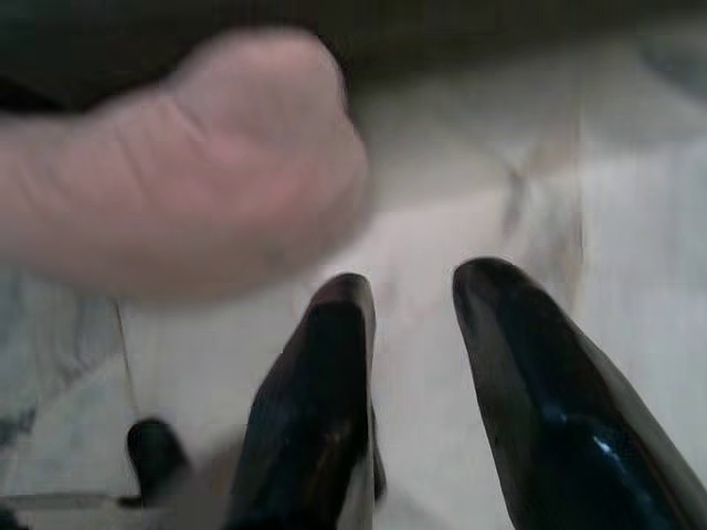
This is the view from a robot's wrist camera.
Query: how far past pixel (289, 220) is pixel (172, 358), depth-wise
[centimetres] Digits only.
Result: 18.4
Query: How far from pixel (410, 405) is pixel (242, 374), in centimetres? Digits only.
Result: 24.0
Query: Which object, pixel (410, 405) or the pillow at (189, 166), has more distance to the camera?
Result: pixel (410, 405)
